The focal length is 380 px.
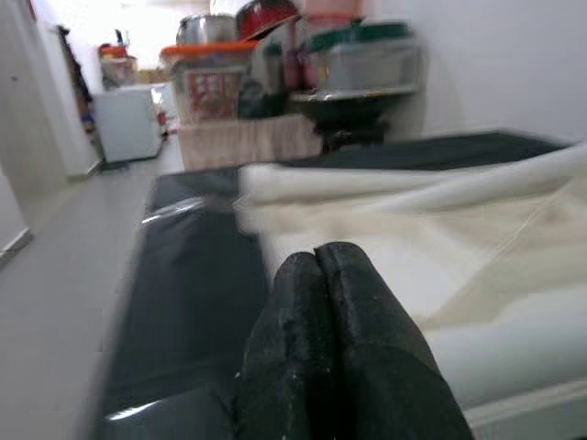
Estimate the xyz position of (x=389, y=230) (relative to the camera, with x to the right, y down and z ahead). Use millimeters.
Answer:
(104, 9, 413)

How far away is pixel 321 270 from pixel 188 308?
286mm

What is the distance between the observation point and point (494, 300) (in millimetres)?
293

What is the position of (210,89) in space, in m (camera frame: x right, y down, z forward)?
(-0.293, -0.462, 1.287)

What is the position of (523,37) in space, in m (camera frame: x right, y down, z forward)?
(0.491, -0.400, 0.793)

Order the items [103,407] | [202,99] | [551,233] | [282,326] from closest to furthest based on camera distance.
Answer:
[282,326], [103,407], [551,233], [202,99]

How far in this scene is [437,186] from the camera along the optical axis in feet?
1.499

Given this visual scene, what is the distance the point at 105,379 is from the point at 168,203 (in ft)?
1.117

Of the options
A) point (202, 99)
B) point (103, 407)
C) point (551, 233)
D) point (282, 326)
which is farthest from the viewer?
point (202, 99)

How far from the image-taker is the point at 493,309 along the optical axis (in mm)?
286

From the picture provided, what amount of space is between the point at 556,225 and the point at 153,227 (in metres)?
0.488

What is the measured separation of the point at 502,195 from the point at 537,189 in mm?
50

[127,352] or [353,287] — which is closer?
[353,287]

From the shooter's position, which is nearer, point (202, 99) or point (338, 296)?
point (338, 296)

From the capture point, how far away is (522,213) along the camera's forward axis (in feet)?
1.408

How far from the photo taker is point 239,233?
472 millimetres

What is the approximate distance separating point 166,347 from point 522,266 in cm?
31.2

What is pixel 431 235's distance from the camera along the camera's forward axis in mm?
392

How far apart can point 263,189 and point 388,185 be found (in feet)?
0.510

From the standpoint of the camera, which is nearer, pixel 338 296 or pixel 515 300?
pixel 338 296

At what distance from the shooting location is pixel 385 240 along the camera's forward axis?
0.405 meters

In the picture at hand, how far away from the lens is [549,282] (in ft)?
1.022

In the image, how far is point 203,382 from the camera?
263 mm
